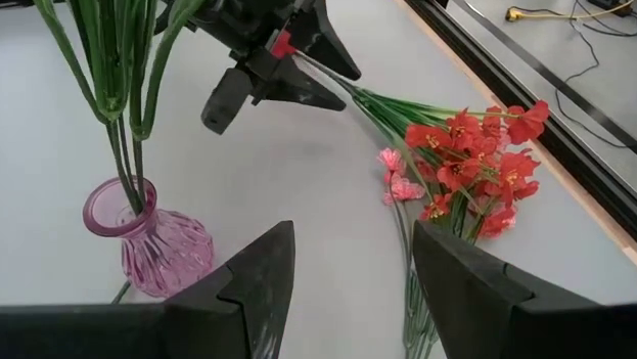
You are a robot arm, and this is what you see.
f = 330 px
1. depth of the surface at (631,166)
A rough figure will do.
144 cm
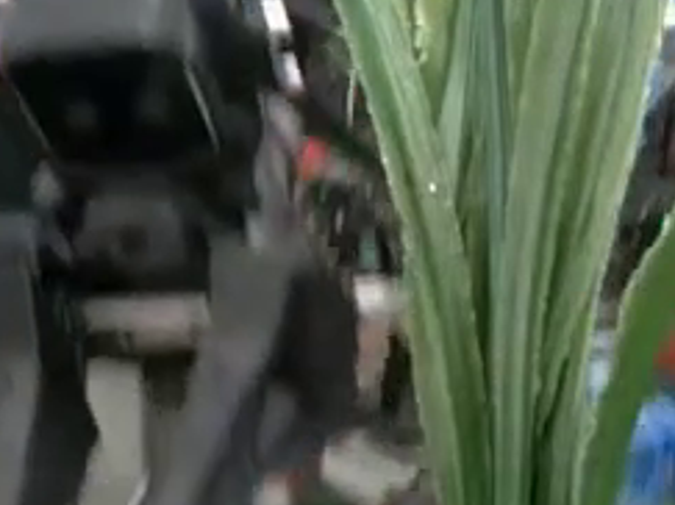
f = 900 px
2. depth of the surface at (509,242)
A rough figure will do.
8 cm
